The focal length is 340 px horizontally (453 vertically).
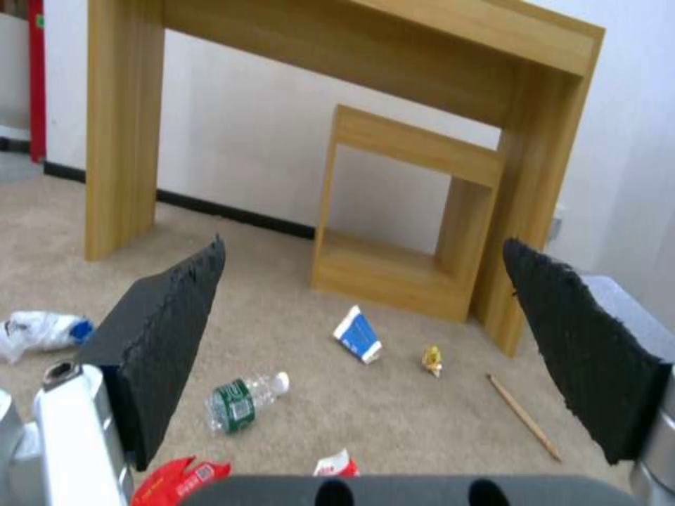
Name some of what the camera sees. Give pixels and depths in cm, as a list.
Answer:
- bottle (242, 403): 62.9 cm

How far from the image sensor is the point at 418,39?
1.254 m

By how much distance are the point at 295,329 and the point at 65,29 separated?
4.726 ft

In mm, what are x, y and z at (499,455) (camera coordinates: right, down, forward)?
(349, 326, 726)

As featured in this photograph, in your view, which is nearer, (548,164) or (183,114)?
(548,164)

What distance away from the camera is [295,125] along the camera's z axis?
5.238 feet

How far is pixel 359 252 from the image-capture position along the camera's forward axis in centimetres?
137.1

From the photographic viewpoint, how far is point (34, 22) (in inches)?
61.62

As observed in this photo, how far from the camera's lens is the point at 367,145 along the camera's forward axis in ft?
3.701

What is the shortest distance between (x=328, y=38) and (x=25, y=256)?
1.078 meters

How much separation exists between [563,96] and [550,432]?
28.69 inches

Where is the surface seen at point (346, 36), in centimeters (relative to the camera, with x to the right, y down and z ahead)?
(3.6, -60.2, 124.8)

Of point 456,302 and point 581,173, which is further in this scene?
point 581,173

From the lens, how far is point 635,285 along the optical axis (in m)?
1.813

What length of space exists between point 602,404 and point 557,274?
0.028m

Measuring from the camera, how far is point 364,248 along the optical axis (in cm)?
144.0

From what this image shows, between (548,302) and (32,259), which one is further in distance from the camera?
(32,259)

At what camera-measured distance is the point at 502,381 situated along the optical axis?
3.214ft
